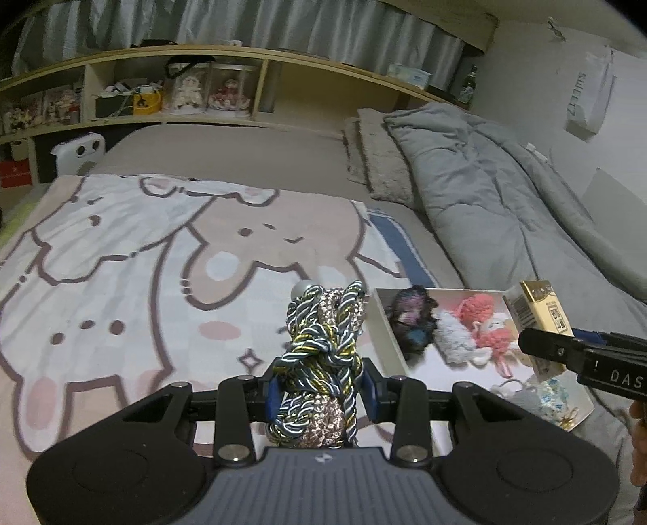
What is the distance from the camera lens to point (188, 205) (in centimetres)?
49.5

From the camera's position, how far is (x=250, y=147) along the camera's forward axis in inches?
31.46

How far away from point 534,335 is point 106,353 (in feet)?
1.267

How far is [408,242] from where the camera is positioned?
59.9 centimetres

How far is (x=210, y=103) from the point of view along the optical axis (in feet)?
3.019

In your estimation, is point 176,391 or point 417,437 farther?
point 176,391

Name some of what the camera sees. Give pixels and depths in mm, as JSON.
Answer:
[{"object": "cartoon blanket", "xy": [134, 263], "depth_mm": 364}]

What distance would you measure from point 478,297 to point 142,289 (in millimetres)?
477

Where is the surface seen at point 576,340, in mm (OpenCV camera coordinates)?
(151, 27, 132)

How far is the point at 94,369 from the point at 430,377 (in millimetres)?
391

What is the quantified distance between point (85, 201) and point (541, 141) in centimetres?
144.6

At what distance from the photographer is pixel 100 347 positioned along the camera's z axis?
0.854 ft

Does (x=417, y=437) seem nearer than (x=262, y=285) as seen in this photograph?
Yes

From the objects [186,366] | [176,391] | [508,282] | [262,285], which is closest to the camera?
[176,391]

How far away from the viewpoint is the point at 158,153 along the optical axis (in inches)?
25.77

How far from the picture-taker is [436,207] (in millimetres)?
671

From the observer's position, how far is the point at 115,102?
77.0 cm

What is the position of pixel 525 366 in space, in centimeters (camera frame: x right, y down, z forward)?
(33.1, 11.7, 40.5)
